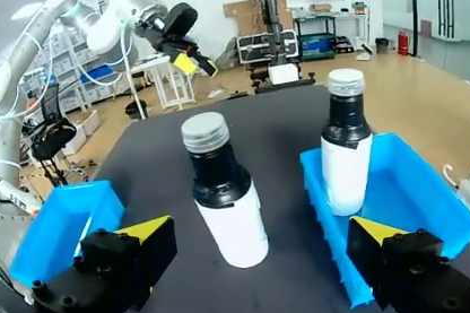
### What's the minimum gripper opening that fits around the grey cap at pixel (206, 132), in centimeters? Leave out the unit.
3.8

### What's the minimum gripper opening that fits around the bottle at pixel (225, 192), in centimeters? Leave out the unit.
6.1

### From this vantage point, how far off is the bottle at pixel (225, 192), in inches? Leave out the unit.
8.4

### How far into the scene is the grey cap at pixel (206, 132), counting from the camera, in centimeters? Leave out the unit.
18.7

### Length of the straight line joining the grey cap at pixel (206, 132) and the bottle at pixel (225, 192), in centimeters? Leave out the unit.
6.1

